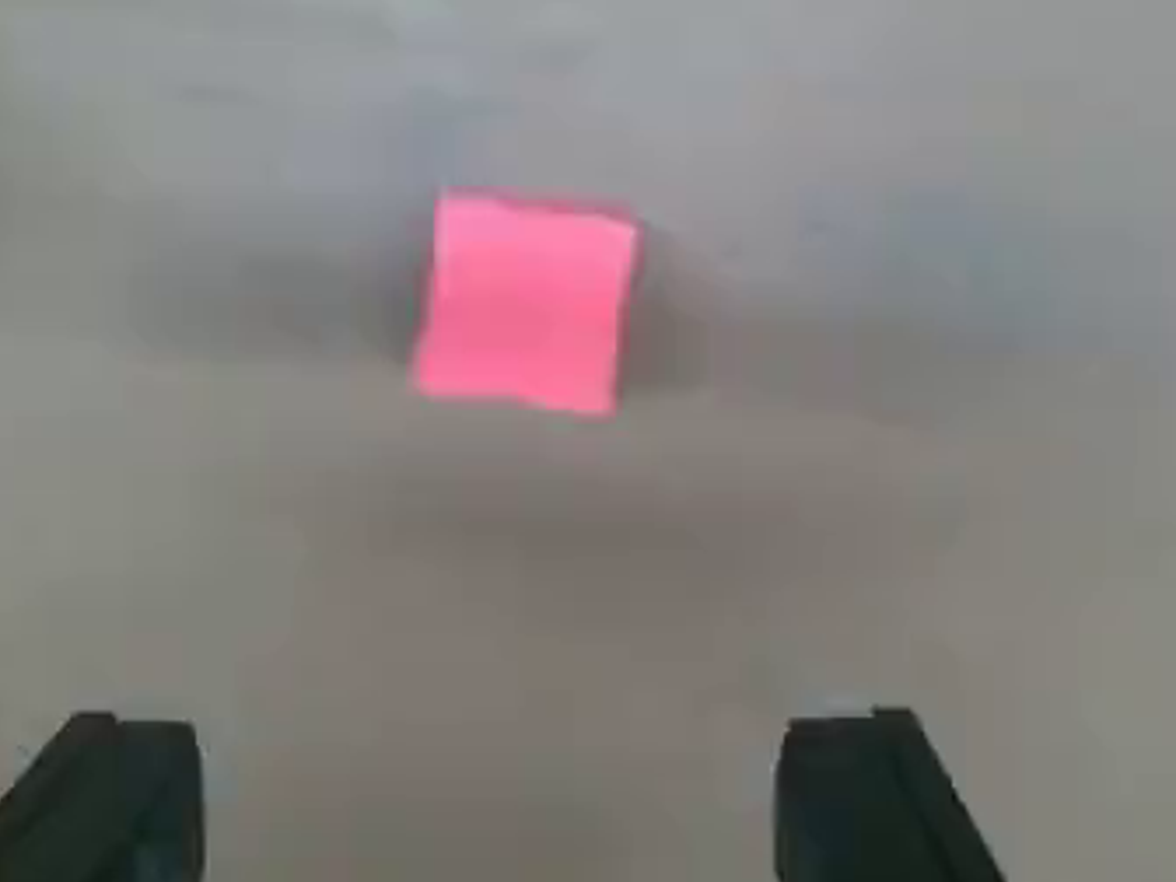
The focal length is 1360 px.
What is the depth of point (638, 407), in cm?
54.0
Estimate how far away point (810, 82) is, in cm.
52.5
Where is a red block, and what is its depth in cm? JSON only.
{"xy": [530, 278], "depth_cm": 40.8}
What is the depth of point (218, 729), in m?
0.55
